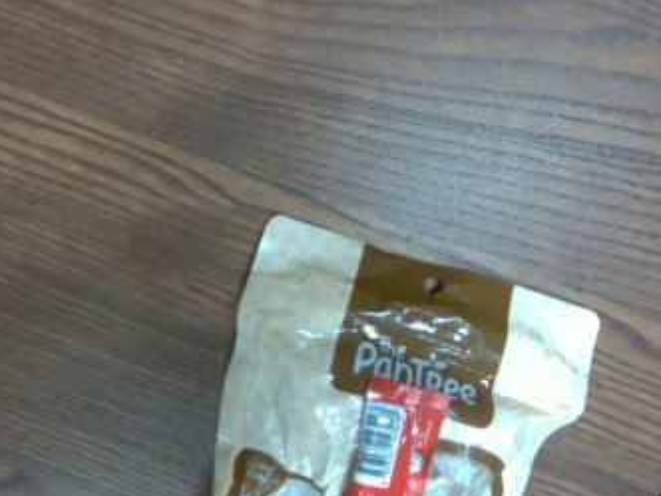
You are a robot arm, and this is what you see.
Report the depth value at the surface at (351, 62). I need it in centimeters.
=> 28.4 centimeters.
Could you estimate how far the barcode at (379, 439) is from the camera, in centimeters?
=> About 26.0 centimeters from the camera.
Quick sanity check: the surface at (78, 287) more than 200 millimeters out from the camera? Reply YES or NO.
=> YES
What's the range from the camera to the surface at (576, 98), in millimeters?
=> Depth: 288 millimeters.
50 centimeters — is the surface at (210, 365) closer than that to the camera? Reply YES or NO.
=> YES
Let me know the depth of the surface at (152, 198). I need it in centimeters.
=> About 28.5 centimeters.
